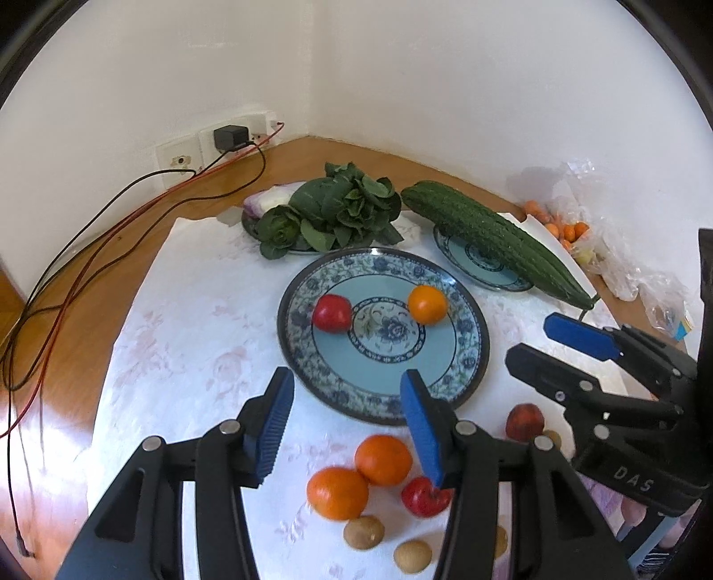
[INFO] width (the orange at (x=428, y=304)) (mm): 35
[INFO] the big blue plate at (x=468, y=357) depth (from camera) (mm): 206
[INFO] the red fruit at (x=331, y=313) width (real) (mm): 29
